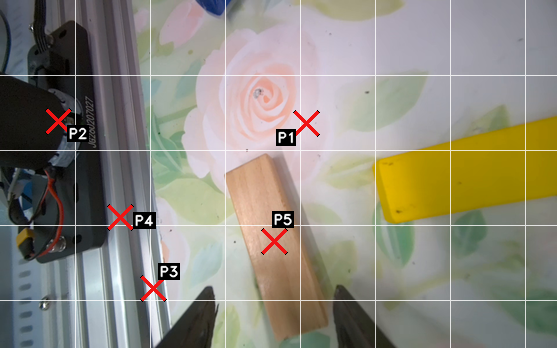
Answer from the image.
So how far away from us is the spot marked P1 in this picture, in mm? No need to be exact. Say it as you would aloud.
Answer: One hundred nineteen millimetres.
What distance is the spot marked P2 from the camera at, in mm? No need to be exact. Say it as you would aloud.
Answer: One hundred fifty-four millimetres.
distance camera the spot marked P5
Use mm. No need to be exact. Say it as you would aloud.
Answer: One hundred four millimetres.
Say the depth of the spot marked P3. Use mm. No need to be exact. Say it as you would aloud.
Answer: One hundred forty millimetres.
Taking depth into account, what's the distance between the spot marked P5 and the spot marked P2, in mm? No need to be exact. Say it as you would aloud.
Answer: One hundred ninety-three millimetres.
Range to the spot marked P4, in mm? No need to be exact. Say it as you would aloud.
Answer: One hundred fifty-four millimetres.
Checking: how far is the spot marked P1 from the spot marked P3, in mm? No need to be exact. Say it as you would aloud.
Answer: One hundred fifty-one millimetres.
